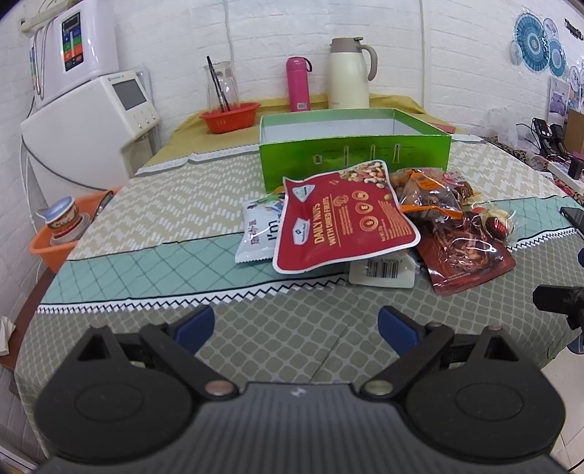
[request] Identify whichever of point (302, 198) and point (346, 101) lies farther from the camera. Answer in a sentence.
[reply] Point (346, 101) is further.
[request] please estimate depth for point (139, 285)
Answer in a sentence.
[reply] Its depth is about 23.7cm.
[request] What's the range from the camera to point (237, 299)? Answer in a sentence.
[reply] It's roughly 21.9cm from the lens.
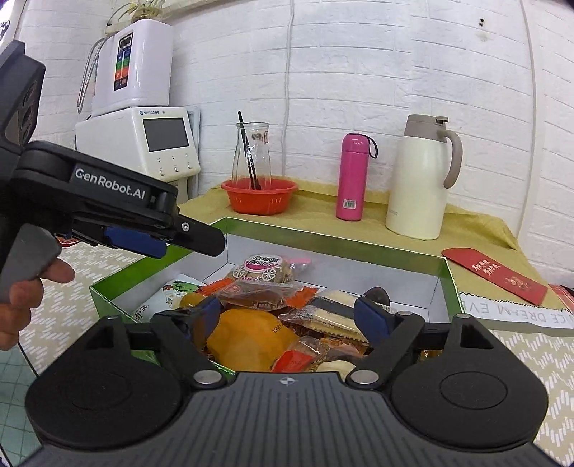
[request] Identify whichever of point (380, 320) and point (518, 230) lies farther from the camera. Answer in a sentence.
[reply] Point (518, 230) is further.
[request] please estimate depth for point (459, 147)
Answer in a sentence.
[reply] Its depth is about 40.4cm.
[request] What's the range from the camera to point (443, 176)? Answer in a sentence.
[reply] It's roughly 46.8cm from the lens.
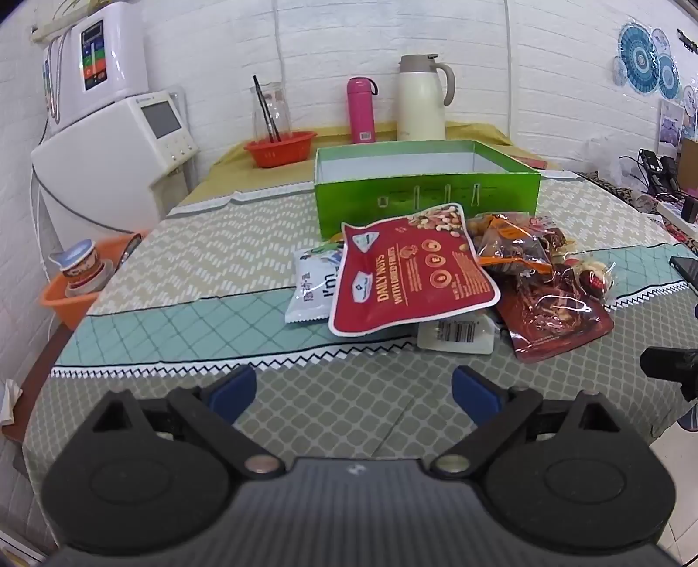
[request] Identify whichever of point (603, 405) and point (83, 265) lies farther from the camera. Answer in a sentence.
[reply] Point (83, 265) is further.
[request] please estimate depth for point (323, 205)
Answer in a sentence.
[reply] Its depth is about 34.6cm.
[request] What's the range from the camera to point (382, 91)? Answer in a sentence.
[reply] It's roughly 77.6cm from the lens.
